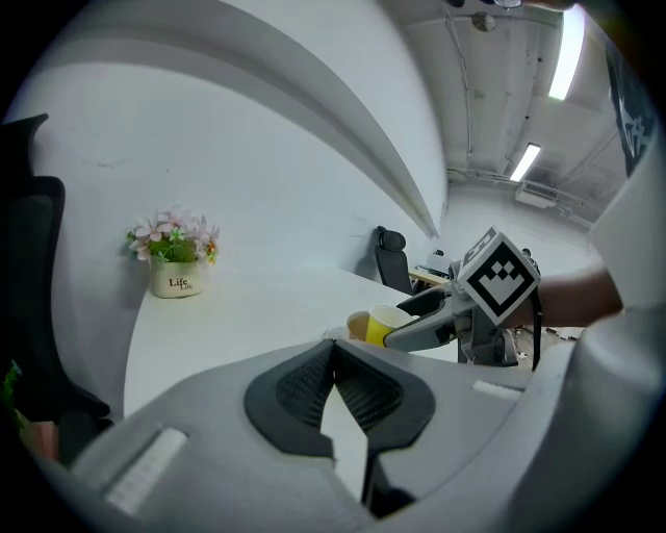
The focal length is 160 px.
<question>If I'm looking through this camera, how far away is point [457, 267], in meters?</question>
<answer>0.181</answer>
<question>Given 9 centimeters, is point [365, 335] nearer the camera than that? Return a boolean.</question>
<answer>False</answer>
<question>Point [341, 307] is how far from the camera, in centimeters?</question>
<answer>41.3</answer>
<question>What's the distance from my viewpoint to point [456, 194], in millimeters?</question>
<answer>3301</answer>
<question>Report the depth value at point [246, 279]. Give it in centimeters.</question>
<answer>45.0</answer>
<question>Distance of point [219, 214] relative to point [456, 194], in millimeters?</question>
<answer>4937</answer>
